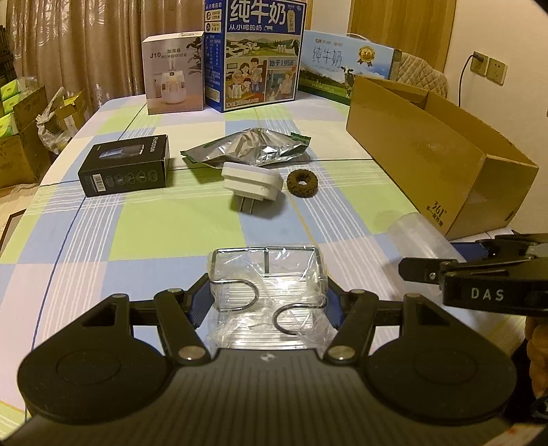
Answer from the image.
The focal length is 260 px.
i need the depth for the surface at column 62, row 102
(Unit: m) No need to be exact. 0.76
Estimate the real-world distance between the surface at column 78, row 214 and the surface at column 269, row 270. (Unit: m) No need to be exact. 0.28
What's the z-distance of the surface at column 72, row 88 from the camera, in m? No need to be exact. 1.10
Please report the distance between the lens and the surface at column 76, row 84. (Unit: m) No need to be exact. 1.10
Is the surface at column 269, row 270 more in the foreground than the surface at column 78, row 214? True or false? true
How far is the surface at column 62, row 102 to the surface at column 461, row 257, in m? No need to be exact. 1.33
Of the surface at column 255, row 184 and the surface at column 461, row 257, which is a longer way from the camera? surface at column 255, row 184
